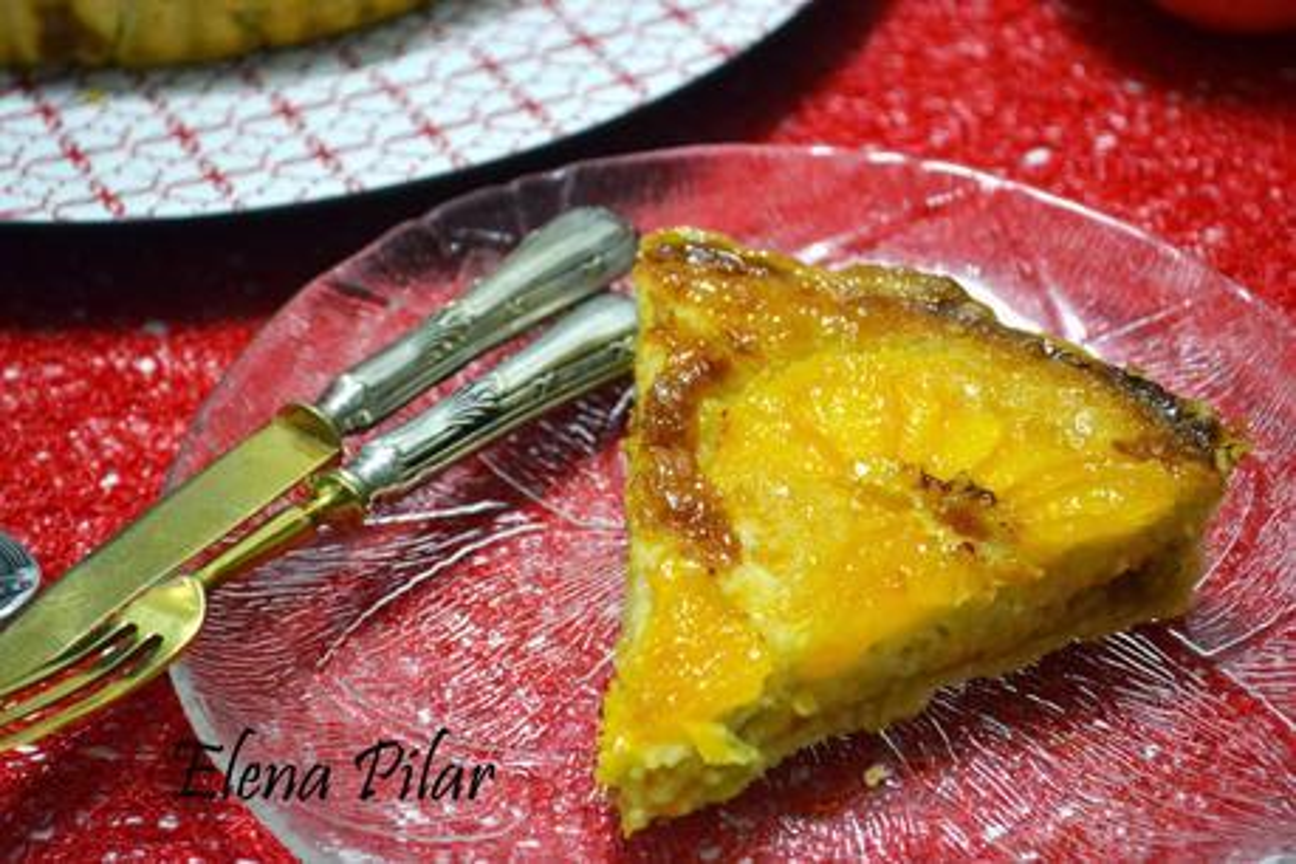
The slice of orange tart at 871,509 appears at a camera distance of 0.41 metres.
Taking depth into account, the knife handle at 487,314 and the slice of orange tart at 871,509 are 0.10 metres apart.
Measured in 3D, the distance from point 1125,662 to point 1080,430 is 0.04 metres.
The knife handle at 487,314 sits 0.47 metres from the camera.
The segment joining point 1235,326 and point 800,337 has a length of 0.09 metres.
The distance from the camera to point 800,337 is 0.44 metres.
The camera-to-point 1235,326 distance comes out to 0.47 metres.
